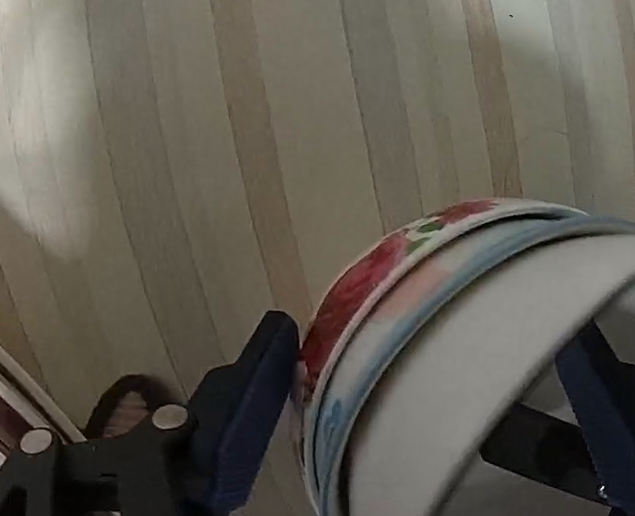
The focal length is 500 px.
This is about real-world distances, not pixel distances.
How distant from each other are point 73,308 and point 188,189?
5.5 centimetres

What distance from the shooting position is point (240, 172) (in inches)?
5.95

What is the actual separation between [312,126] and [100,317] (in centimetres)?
9.3

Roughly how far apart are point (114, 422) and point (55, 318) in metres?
0.039

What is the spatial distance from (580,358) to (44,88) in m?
0.162

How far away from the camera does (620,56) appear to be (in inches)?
7.06

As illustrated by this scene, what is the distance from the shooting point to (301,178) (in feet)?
0.512

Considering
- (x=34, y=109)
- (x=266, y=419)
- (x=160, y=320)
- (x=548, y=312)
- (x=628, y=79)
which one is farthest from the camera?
(x=628, y=79)

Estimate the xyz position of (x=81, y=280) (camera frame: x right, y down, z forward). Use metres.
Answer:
(-0.076, 0.010, 0.145)

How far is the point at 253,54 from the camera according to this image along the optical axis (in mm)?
143

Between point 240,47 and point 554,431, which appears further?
point 240,47

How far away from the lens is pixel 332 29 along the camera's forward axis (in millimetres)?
147

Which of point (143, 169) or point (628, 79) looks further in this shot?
point (628, 79)

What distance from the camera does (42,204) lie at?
13.7 cm

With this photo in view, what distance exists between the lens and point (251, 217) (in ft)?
0.509

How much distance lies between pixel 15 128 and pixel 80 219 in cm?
3.6

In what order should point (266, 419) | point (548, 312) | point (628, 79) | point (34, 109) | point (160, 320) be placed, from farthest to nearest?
point (628, 79), point (160, 320), point (34, 109), point (266, 419), point (548, 312)

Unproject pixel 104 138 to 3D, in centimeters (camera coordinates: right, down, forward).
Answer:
(-6.7, -3.3, 13.8)

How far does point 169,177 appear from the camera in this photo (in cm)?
14.5

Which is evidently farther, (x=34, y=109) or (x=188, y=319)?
(x=188, y=319)

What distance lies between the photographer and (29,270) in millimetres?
140

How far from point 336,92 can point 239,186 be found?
4.3 centimetres

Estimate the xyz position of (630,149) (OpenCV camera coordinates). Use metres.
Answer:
(0.145, -0.048, 0.191)
